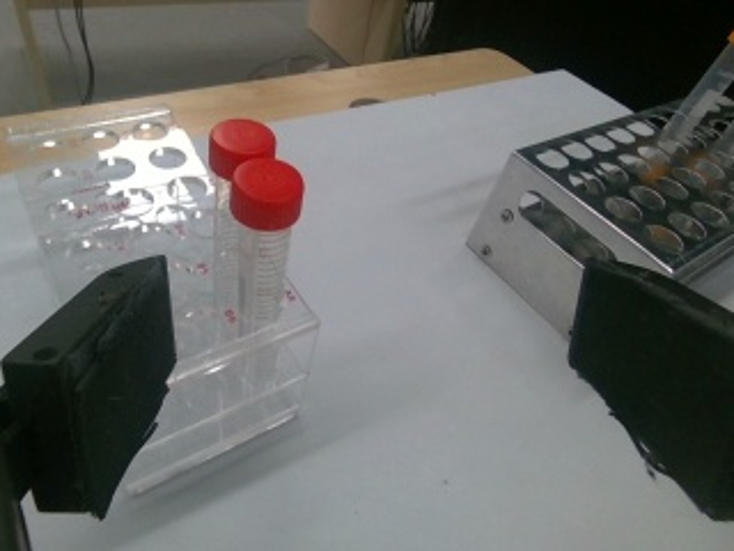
1. Straight-line distance, pixel <375, 483> to pixel <482, 460>, in inches? Answer in JSON.
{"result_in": 2.1}
2. Straight-line distance, pixel <675, 340> to pixel <216, 216>, in inches? Answer in JSON.
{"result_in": 5.2}
3. Straight-line distance, pixel <430, 451> to pixel <503, 377>, in inches? Answer in JSON.
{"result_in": 2.5}
4. How much distance separates the camera from pixel <652, 65>, in inches? Answer in JSON.
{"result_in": 40.0}
5. Pixel <216, 216> and pixel <503, 377>: which of them is farther from the lens? Answer in JSON.
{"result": "pixel <503, 377>"}
